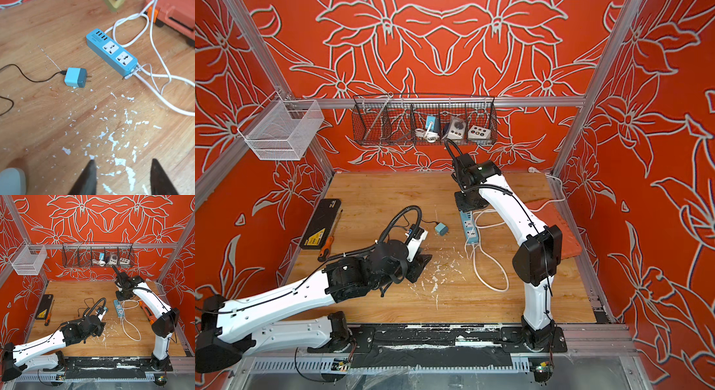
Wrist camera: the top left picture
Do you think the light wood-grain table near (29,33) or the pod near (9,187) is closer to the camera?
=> The pod, I think.
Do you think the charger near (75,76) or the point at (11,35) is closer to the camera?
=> The charger near (75,76), I think.
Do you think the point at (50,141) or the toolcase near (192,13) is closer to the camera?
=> The point at (50,141), I think.
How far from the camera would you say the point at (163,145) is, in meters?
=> Approximately 0.286 meters.
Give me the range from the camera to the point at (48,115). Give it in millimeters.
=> The depth is 337 millimeters.
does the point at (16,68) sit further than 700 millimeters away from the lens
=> nope
